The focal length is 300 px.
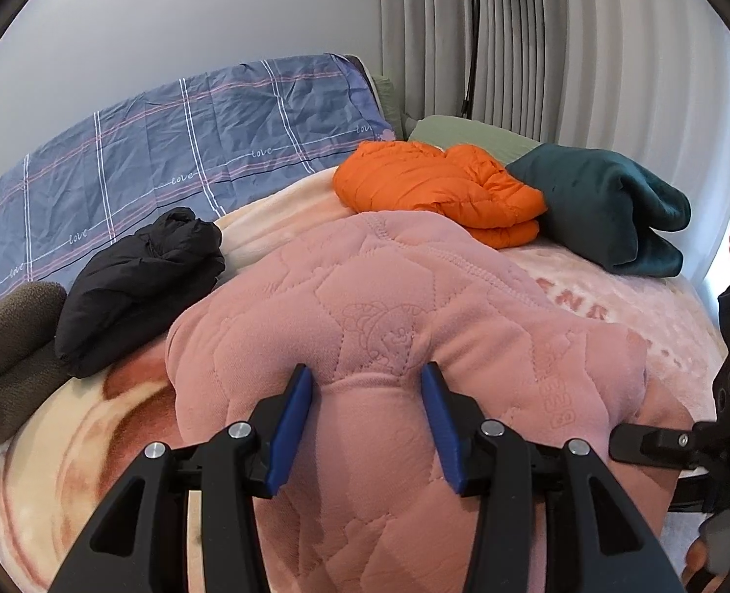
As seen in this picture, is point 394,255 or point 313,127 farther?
point 313,127

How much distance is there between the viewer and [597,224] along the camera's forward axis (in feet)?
0.906

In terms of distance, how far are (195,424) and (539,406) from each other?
0.148 meters

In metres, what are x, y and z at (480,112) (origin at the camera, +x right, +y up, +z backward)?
(0.438, 0.701, -0.934)

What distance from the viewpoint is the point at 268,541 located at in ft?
0.271

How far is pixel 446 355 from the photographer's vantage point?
4.77 inches

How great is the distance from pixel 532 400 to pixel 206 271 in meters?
0.312

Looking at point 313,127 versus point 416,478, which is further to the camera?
point 313,127

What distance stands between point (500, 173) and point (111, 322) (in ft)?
1.704

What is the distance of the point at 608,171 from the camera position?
0.247m

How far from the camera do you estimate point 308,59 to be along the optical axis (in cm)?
83.9

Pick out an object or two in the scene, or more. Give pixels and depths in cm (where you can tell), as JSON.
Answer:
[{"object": "folded orange puffer jacket", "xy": [436, 195], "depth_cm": 32.4}, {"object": "dark teal garment", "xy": [602, 205], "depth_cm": 25.8}, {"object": "pink quilted garment", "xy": [372, 293], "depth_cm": 14.0}, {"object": "peach fleece blanket", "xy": [656, 298]}, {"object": "black jacket", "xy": [137, 278], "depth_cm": 23.3}, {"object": "blue plaid cover", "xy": [176, 141], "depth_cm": 67.3}]

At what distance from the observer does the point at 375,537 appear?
0.079 metres

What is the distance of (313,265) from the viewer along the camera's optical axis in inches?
6.58

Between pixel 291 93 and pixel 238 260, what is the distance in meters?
0.742

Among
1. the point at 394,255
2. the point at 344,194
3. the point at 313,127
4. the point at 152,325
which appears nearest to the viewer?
the point at 394,255

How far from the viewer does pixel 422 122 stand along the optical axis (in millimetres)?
1039

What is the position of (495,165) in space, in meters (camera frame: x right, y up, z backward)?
(0.195, 0.197, -0.394)
